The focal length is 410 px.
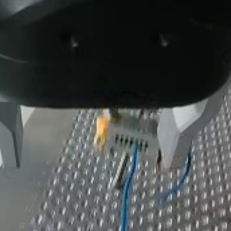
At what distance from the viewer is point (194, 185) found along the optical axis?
0.508 meters

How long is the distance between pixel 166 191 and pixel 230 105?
0.932ft

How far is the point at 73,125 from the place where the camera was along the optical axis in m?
0.552

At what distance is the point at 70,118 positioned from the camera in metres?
0.565

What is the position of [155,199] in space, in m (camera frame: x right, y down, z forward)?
(0.044, 0.095, 0.468)

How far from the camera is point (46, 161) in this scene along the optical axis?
47.5 centimetres

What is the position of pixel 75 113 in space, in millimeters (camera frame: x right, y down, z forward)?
(-56, -3, 579)

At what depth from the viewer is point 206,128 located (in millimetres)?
632

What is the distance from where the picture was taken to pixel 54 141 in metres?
0.513

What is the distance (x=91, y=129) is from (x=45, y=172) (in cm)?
11.7

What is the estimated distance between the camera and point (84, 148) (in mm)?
516

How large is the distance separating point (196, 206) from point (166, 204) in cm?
3.7

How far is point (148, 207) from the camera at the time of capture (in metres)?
0.454

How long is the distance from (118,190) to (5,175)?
0.129 m

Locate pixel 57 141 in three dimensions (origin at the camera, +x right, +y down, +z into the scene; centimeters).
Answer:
(-7.4, 3.3, 51.4)

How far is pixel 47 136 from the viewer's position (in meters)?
0.519
